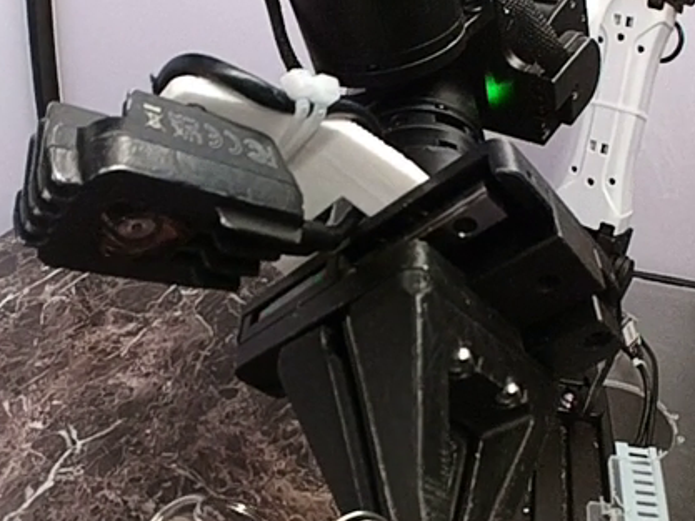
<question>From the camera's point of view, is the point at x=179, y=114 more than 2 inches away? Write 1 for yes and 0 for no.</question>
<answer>1</answer>
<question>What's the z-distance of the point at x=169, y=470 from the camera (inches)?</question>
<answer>Approximately 15.3 inches.</answer>
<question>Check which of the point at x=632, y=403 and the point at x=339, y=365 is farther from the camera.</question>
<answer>The point at x=632, y=403, by depth.</answer>
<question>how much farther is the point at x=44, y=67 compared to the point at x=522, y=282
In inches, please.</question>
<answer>by 25.0 inches</answer>
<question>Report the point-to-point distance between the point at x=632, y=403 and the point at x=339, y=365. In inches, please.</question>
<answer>Around 17.3 inches.</answer>
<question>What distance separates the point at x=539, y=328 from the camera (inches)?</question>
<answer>The depth is 5.8 inches.</answer>
